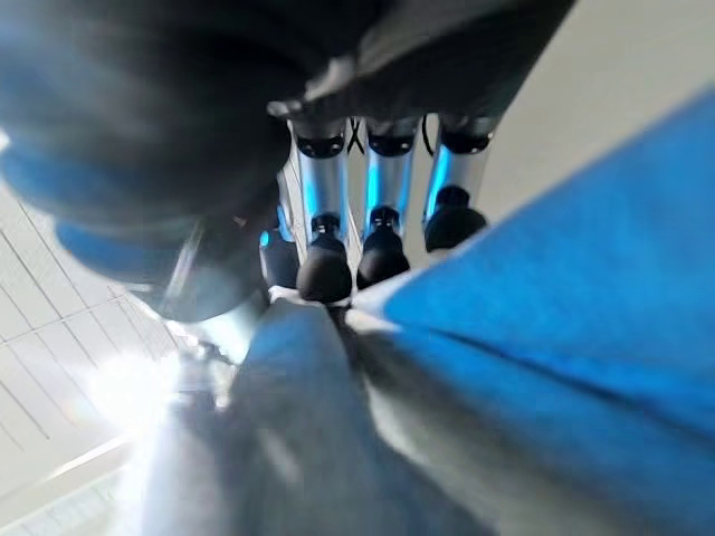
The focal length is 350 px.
Input: Distance of the spot at (238, 281) relative to the spot at (401, 395)?
1) 48 mm 2) 85 mm
Output: 1
Input: nearer the camera? the spot at (65, 145) or the spot at (277, 190)
1) the spot at (65, 145) 2) the spot at (277, 190)
Output: 1
Input: how far away is the spot at (238, 281) from the camera in this shot
1) 19 mm 2) 87 mm 3) 40 mm
Output: 2
Input: Need depth of the spot at (217, 408) from the camera.
1) 72 mm 2) 47 mm 3) 110 mm
Output: 1
Input: How far from the camera would you say the spot at (401, 395) is?
1) 66 mm 2) 31 mm
Output: 1
Input: Tell me the distance from the viewpoint to the spot at (121, 251).
1) 150 mm 2) 74 mm
Output: 2
Input: Tell me how far it is between the spot at (277, 190) and the spot at (217, 408).
1) 48 mm 2) 74 mm
Output: 1
Input: What is the true 3D distance from the spot at (65, 145) to the spot at (121, 251)?
1) 25 mm 2) 54 mm
Output: 1
